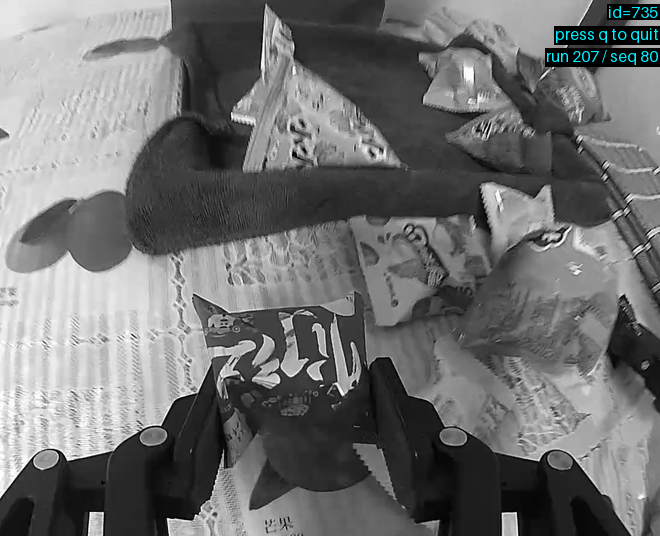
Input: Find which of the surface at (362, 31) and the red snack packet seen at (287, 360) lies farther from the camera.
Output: the surface at (362, 31)
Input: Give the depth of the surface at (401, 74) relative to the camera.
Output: 12.7 inches
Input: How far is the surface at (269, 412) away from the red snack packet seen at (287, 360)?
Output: 0.6 inches
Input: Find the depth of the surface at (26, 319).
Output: 5.3 inches
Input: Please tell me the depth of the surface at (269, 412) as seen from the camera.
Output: 3.7 inches
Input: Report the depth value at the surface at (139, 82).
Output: 9.6 inches
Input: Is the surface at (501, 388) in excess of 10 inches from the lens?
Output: no
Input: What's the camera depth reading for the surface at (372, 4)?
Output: 12.6 inches
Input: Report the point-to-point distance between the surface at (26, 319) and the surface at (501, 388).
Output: 9.6 inches
